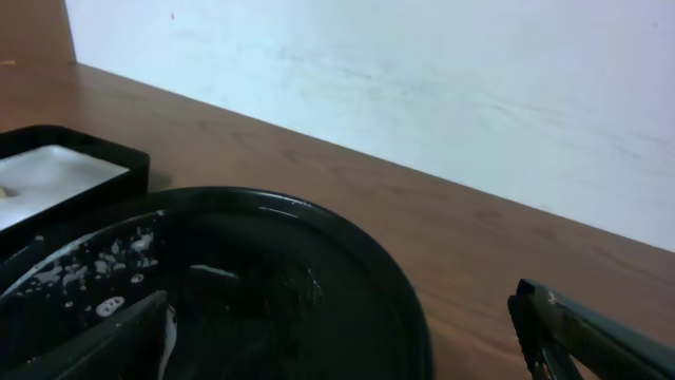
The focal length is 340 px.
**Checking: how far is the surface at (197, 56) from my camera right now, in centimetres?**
72.3cm.

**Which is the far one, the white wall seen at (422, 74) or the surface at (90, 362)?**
The white wall seen at (422, 74).

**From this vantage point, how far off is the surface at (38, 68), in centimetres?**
79.3cm.

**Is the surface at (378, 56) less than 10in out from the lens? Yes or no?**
No.

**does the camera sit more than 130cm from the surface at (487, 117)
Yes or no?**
No.

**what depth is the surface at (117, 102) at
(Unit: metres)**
0.680m.

